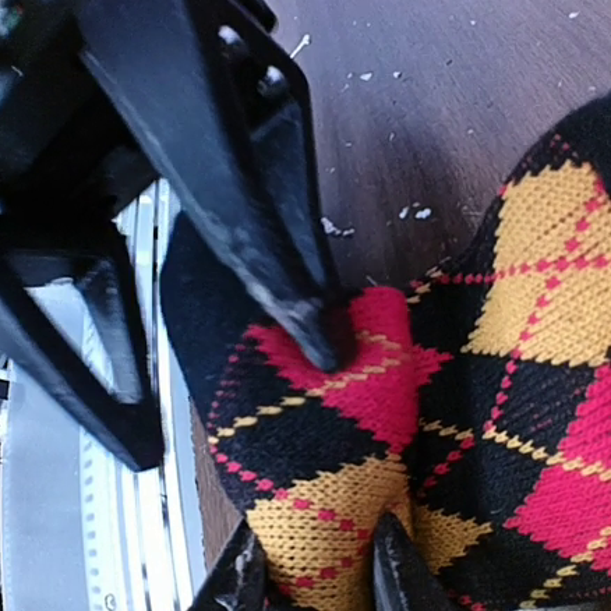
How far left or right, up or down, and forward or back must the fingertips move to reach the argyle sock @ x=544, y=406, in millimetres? 38 to the right, 38 up, 4 back
